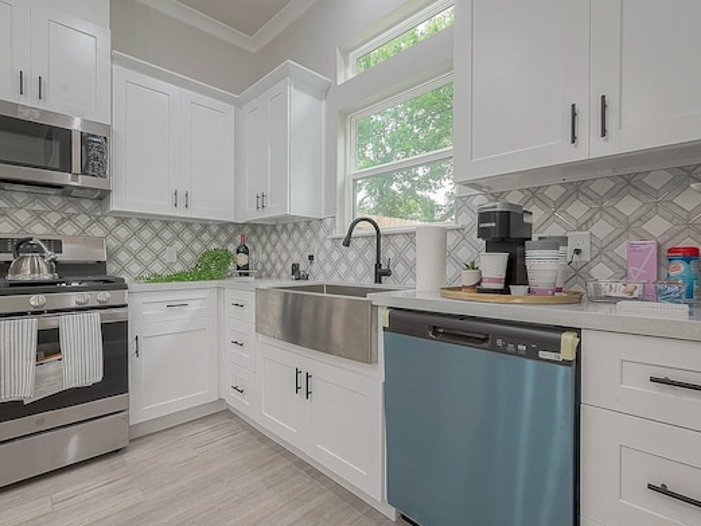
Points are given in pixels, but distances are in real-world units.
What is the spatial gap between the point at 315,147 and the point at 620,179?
190cm

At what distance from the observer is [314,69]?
2929 mm

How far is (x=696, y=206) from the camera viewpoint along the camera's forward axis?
1378mm

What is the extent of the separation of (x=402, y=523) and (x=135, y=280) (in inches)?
94.6

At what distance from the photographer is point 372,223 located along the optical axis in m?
2.28

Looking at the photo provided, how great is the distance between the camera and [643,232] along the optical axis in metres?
1.47

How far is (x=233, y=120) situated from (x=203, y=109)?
27cm

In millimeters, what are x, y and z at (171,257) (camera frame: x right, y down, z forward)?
(-1503, -44, 2968)

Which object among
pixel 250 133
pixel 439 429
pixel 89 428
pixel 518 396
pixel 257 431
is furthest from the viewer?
pixel 250 133

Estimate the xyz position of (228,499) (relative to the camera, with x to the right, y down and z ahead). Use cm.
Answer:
(-58, 112, 167)

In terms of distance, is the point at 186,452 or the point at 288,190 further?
the point at 288,190

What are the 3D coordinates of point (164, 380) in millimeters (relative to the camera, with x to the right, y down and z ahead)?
(-1238, 778, 2341)

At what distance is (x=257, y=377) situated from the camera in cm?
223

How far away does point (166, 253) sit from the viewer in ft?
9.63

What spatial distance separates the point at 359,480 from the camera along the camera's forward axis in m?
1.62

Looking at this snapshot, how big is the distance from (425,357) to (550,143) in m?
0.90

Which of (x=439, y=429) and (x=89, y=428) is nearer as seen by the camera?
(x=439, y=429)

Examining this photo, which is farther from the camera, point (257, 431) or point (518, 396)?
point (257, 431)

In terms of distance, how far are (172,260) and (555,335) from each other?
9.24 ft

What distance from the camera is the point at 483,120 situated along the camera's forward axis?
158 centimetres

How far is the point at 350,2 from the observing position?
265 centimetres

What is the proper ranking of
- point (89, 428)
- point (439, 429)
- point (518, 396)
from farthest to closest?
point (89, 428), point (439, 429), point (518, 396)

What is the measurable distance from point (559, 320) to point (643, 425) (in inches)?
12.0
